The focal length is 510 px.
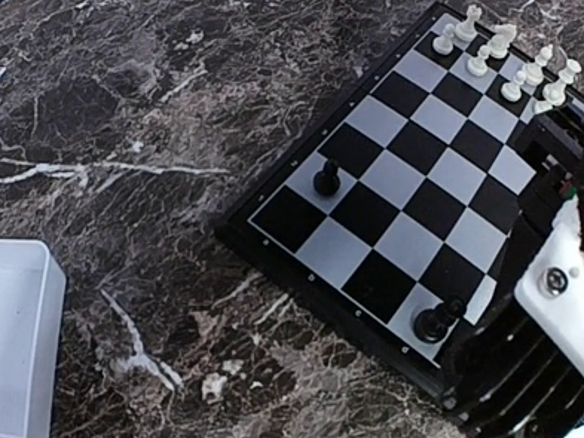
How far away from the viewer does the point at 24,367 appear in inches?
9.64

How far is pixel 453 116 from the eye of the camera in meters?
0.34

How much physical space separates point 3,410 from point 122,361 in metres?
0.07

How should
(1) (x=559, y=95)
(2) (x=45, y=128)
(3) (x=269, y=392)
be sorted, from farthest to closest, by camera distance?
(1) (x=559, y=95) → (2) (x=45, y=128) → (3) (x=269, y=392)

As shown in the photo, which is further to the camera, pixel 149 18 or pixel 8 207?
pixel 149 18

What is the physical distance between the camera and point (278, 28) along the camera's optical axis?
1.252 ft

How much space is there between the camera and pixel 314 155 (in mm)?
309

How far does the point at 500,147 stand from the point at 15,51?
14.62 inches

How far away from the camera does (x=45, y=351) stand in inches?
9.14

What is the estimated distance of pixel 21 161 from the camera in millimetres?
305

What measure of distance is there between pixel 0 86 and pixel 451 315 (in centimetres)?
34.2

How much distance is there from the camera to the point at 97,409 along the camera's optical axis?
24.2 centimetres

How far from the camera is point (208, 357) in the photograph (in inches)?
10.36

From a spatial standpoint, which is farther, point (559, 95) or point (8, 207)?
point (559, 95)

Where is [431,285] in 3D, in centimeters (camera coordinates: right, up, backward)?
(7.8, -3.7, -27.7)

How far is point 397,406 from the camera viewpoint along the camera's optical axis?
10.31 inches

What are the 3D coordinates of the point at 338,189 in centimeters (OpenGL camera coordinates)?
(2.7, 1.7, -29.7)

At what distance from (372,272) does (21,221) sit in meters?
0.21

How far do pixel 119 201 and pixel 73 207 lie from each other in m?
0.03

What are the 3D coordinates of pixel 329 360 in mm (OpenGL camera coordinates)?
(21, -76, -270)

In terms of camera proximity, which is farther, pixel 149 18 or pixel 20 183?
pixel 149 18

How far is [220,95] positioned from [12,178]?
0.15 metres

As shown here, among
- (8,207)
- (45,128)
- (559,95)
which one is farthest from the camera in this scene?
(559,95)
